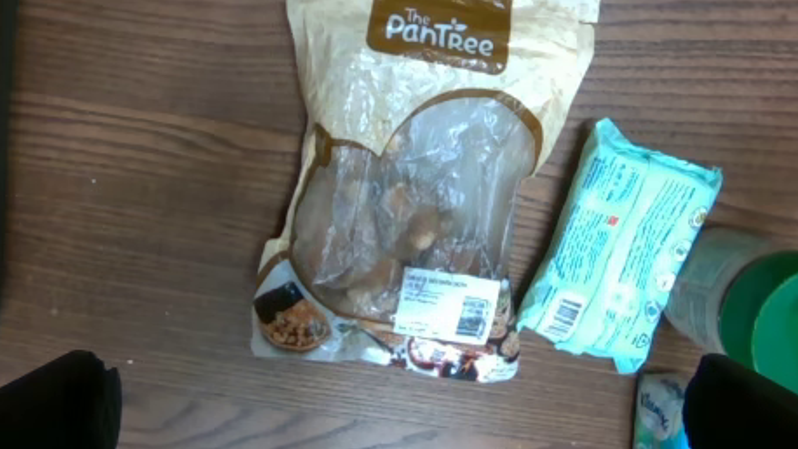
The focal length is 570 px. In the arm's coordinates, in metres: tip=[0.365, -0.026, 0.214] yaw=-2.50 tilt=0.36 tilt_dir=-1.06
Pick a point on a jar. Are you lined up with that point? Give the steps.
Jar: at (774, 307)
Where the gripper would land: (364, 214)
Gap right in the image ≈ 0.176 m
Gap up in the image ≈ -0.032 m
Image right, in the arm's axes = (cos(yaw), sin(yaw)) = (cos(-2.50), sin(-2.50)) = (-0.801, -0.598)
Image up, in the arm's axes = (-sin(yaw), cos(yaw)) = (0.598, -0.801)
Move = gap right × image right + gap up × image up = 0.176 × (-0.801, -0.598) + (-0.032) × (0.598, -0.801) = (-0.160, -0.080) m
Goal = tip + move = (0.365, -0.026) + (-0.160, -0.080) = (0.205, -0.106) m
Distance to move = √((-0.160)² + (-0.080)²) = 0.179 m
Lined up (within 0.02 m)? 0.179 ≥ 0.02, so no
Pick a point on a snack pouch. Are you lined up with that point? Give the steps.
Snack pouch: at (445, 42)
Where the gripper would land: (364, 214)
Gap right in the image ≈ 0.038 m
Gap up in the image ≈ 0.085 m
Image right, in the arm's axes = (cos(yaw), sin(yaw)) = (cos(-2.50), sin(-2.50)) = (-0.801, -0.598)
Image up, in the arm's axes = (-sin(yaw), cos(yaw)) = (0.598, -0.801)
Move = gap right × image right + gap up × image up = 0.038 × (-0.801, -0.598) + 0.085 × (0.598, -0.801) = (0.020, -0.091) m
Goal = tip + move = (0.365, -0.026) + (0.020, -0.091) = (0.385, -0.117) m
Distance to move = √(0.020² + (-0.091)²) = 0.093 m
Lined up (within 0.02 m)? 0.093 ≥ 0.02, so no
